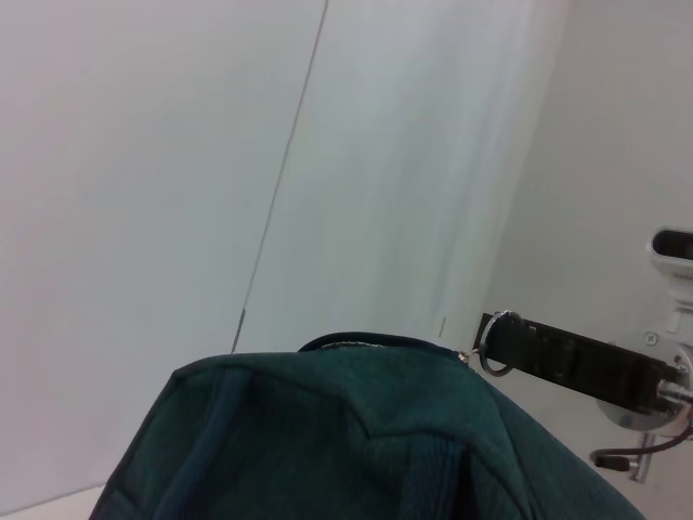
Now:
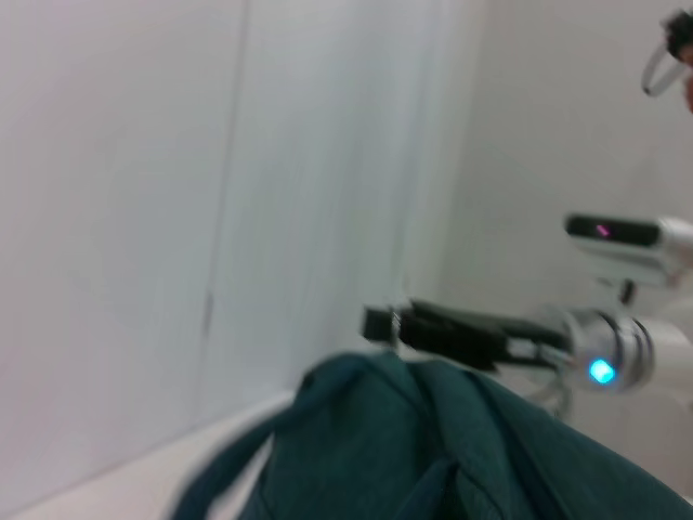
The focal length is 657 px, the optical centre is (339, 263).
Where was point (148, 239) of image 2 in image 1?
[189, 244]
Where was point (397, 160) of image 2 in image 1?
[448, 201]
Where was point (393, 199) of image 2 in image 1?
[439, 240]
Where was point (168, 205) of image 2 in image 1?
[214, 211]
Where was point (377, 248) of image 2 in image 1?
[417, 288]
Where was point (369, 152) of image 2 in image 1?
[421, 187]
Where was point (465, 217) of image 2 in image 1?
[508, 268]
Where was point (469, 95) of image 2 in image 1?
[525, 146]
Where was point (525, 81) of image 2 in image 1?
[584, 138]
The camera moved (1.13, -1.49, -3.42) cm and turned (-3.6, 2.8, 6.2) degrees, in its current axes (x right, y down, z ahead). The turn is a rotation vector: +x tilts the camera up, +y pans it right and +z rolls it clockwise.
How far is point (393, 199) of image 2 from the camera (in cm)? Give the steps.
Match in image 1: (439, 240)
Lens distortion: small
Without the rotation = (439, 240) rotated by (3.6, -2.8, -6.2) degrees = (402, 190)
Disparity in x = 402 - 393 = 9 px, too small to triangulate
Estimated depth ≈ 124.8 cm
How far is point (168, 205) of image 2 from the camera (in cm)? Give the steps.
Match in image 1: (214, 211)
Lens distortion: small
Without the rotation = (214, 211) rotated by (3.6, -2.8, -6.2) degrees = (172, 184)
Disparity in y = 184 - 205 = -21 px
Pixels from centre = 184 - 263 = -79 px
Depth = (focal length × move down - pixels from centre × move ahead) / disparity = (657 × (-1.49) - (-79) × (-3.42)) / (-21) = (-978.93 - 270.18) / (-21) = -1249.11 / (-21) = 59.5 cm
